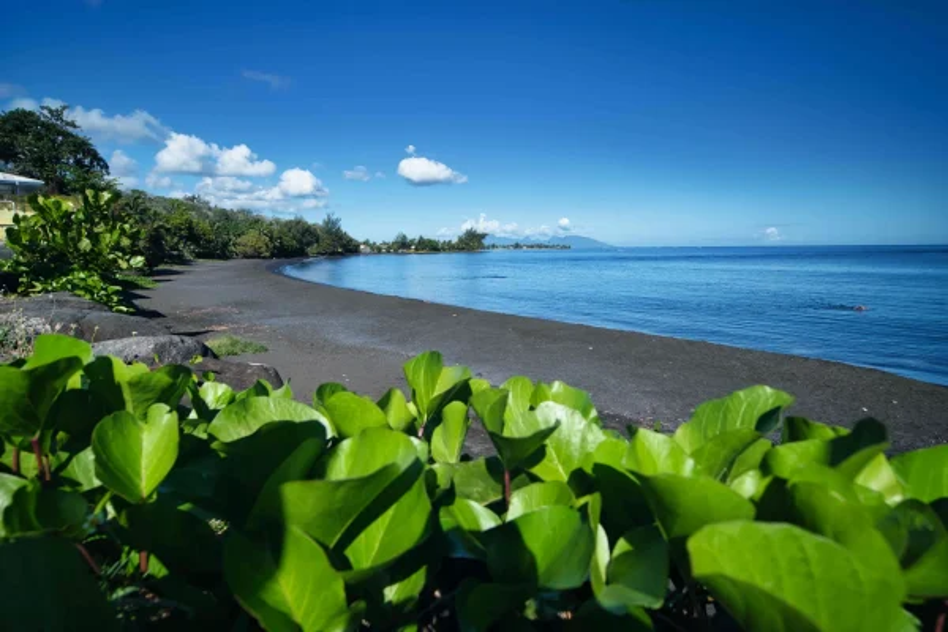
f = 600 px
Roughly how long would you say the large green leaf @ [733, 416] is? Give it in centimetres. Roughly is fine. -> 10
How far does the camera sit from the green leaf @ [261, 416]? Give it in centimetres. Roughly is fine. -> 47
